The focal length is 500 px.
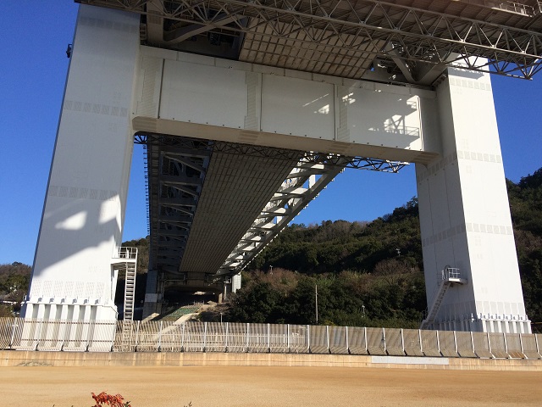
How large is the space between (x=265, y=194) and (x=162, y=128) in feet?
61.9

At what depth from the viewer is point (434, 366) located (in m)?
24.0

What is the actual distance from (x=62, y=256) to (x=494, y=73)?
2474cm

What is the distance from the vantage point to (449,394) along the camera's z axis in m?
10.6

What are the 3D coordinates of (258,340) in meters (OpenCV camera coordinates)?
(-0.60, 6.63, 24.09)

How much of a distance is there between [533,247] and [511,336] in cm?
5689

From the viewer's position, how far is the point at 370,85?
3067 centimetres

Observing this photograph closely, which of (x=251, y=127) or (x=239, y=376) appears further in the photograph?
(x=251, y=127)

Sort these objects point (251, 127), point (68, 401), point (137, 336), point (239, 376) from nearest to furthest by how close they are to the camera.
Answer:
point (68, 401) < point (239, 376) < point (137, 336) < point (251, 127)

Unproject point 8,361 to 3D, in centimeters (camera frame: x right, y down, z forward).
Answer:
(-1017, 611, 1923)

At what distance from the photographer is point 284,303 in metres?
74.3

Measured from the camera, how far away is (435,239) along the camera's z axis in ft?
105

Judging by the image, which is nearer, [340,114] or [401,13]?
[401,13]

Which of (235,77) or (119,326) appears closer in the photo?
(119,326)

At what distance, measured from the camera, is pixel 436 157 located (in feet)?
105

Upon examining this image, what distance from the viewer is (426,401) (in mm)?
9164

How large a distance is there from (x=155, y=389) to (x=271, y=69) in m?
22.1

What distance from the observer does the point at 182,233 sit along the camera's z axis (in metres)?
64.4

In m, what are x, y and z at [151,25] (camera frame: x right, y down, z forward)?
(-6.48, -9.64, 26.89)

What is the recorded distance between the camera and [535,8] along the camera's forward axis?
24.6m

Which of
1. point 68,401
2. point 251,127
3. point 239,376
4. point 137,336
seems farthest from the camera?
point 251,127

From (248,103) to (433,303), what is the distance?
16.5m

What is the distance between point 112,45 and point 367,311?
2164 inches
